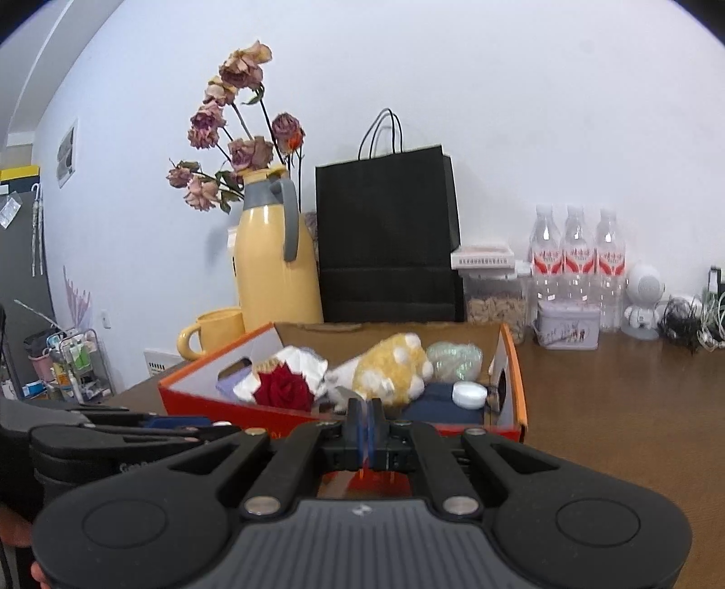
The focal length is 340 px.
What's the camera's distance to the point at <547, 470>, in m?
0.065 metres

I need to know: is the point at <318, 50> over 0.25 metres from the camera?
yep

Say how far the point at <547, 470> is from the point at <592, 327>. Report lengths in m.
0.500 metres

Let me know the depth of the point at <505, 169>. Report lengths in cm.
54.8 centimetres

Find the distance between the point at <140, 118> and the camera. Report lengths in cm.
88.7 centimetres

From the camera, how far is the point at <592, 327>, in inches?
17.6 inches

